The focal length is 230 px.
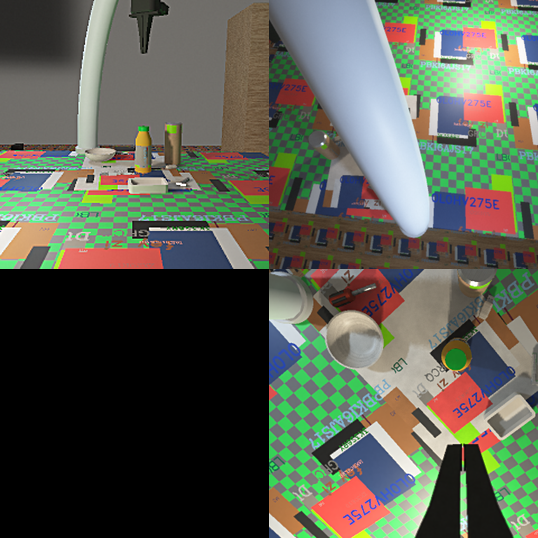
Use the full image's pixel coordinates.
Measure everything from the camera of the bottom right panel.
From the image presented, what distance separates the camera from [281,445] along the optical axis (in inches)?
23.26

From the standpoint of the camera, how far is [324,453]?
22.55 inches

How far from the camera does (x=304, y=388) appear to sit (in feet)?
1.741

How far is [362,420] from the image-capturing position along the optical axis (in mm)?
523

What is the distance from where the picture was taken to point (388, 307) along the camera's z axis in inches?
16.91

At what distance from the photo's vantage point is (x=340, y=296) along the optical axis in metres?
0.423

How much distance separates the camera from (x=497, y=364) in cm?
41.1

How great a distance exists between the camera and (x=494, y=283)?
1.197ft

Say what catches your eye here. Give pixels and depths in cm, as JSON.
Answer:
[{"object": "screwdriver", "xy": [347, 295], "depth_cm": 41.9}, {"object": "USB stick", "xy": [486, 307], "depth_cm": 37.3}, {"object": "bottle", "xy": [456, 355], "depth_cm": 30.1}, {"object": "tray", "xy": [508, 416], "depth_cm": 43.6}, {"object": "hex key", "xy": [534, 372], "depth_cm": 38.9}, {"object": "bowl", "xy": [353, 340], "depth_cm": 46.4}]
